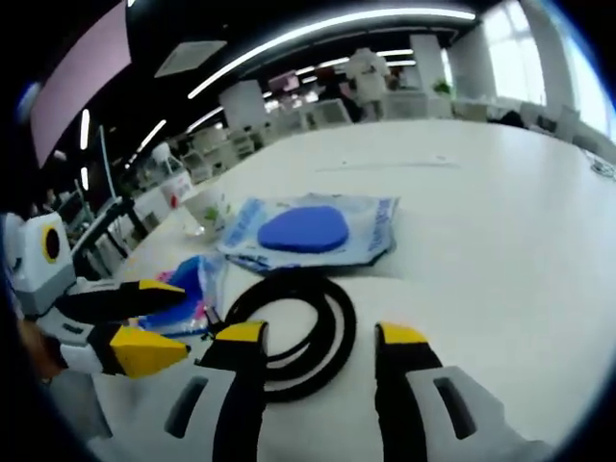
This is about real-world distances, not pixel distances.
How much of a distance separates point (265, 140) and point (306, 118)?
0.888m

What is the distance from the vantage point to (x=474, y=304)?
11.2cm

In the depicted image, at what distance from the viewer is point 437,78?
10.433 ft

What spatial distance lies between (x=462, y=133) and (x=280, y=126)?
275.0 centimetres

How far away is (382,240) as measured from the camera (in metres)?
0.164

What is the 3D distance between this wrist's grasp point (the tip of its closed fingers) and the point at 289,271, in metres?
0.068

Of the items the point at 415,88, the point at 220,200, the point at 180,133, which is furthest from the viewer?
the point at 180,133

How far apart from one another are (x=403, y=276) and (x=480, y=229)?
0.108 meters

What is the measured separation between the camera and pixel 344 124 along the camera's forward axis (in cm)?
200.7

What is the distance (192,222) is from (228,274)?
0.168 meters

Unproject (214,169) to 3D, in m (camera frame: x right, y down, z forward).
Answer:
(-1.714, -1.080, 2.969)

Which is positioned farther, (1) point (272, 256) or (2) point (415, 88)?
(2) point (415, 88)

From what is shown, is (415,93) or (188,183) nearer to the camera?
(188,183)

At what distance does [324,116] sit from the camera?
2.092 metres

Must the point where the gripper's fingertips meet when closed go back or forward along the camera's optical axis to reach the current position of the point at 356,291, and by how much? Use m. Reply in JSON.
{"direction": "forward", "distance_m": 0.030}

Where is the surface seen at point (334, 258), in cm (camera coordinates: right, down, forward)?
(1.5, 2.1, 17.8)

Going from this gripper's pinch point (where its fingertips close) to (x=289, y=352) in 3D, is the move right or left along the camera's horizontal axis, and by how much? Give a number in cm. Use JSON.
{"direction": "left", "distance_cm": 3.1}

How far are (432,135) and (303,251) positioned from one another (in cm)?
53.1

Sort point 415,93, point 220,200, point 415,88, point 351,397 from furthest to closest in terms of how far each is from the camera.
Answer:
point 415,88 > point 415,93 > point 220,200 > point 351,397

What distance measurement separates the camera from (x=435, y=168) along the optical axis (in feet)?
0.966

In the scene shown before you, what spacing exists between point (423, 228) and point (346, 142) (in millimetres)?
458

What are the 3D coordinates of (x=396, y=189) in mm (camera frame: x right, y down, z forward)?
(112, -65, 271)

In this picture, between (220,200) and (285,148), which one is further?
(285,148)

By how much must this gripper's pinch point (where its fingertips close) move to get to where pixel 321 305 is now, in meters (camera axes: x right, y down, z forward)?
(-0.008, -0.002, 0.021)

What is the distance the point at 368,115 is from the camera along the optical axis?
2090 millimetres

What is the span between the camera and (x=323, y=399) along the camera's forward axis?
0.312 feet

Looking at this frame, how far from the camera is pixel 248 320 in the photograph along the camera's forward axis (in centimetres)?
16.0
